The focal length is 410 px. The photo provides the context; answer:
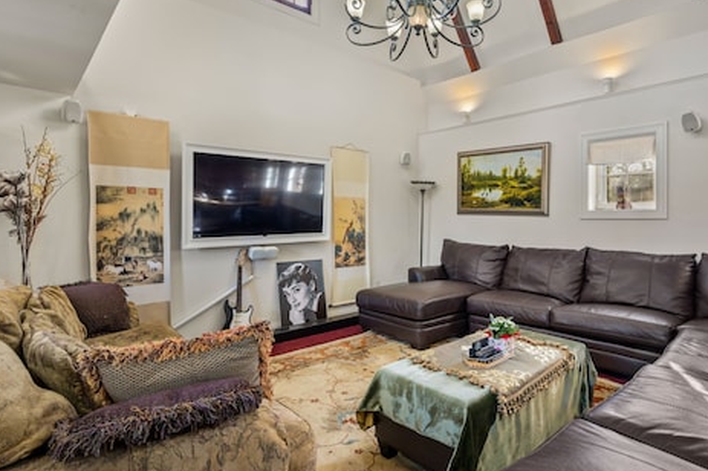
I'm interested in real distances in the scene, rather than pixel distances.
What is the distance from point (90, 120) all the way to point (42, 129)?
12.8 inches

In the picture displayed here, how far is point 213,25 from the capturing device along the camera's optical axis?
154 inches

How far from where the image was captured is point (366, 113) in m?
5.04

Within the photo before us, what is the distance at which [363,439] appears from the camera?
2.33 meters

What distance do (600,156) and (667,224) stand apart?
35.7 inches

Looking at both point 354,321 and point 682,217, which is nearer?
point 682,217

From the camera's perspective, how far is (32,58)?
262 cm

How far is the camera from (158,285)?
3646 mm

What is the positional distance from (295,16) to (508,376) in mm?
4146

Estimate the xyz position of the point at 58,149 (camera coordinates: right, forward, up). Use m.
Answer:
(-2.23, 3.36, 0.67)

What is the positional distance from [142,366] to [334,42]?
4339mm

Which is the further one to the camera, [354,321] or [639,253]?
[354,321]

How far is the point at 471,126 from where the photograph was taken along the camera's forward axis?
5070 millimetres

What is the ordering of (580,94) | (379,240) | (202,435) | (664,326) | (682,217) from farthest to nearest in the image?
(379,240), (580,94), (682,217), (664,326), (202,435)

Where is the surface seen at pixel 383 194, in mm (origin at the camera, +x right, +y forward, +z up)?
(414, 5271, 539)

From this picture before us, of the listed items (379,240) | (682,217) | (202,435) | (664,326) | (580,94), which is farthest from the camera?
(379,240)

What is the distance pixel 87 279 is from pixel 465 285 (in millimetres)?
3466

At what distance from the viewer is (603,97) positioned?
3.88m

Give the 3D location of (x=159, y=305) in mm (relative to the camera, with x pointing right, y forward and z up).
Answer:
(-1603, 3660, -576)

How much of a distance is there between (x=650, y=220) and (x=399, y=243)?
2894 millimetres

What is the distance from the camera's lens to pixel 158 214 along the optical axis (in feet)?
11.9

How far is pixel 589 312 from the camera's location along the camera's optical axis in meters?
3.10

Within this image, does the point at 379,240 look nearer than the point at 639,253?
No
